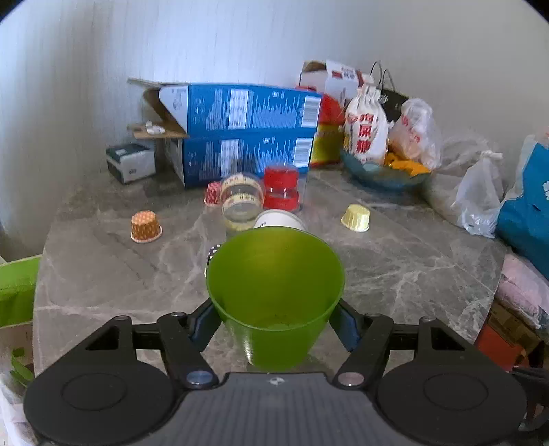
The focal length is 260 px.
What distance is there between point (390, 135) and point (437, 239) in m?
0.327

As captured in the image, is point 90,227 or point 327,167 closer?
point 90,227

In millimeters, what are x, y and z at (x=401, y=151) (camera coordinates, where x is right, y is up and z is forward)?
(321, 233, 560)

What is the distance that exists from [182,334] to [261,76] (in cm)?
82.9

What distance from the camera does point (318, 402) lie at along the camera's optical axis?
0.052 m

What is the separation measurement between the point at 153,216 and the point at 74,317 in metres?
0.186

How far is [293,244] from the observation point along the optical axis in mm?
154

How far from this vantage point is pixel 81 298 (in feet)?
0.777

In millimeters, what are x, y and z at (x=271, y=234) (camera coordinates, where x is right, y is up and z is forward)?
(-2, 6, 155)

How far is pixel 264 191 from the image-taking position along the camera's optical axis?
16.98 inches

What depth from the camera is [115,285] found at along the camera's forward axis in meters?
0.265

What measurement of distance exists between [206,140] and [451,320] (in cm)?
50.9

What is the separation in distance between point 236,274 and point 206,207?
31.3 centimetres

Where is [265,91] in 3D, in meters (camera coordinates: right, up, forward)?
(-0.018, 0.310, 0.456)

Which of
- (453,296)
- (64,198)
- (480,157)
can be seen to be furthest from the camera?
(480,157)

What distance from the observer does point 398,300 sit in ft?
0.961

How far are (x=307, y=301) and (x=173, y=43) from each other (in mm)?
726

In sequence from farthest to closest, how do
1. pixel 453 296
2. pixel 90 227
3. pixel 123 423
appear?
pixel 90 227 → pixel 453 296 → pixel 123 423

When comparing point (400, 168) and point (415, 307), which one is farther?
point (400, 168)

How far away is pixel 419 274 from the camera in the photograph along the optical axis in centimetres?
33.7

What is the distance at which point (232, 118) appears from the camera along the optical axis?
0.455 m

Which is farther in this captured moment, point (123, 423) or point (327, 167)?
point (327, 167)

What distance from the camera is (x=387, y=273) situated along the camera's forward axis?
334mm
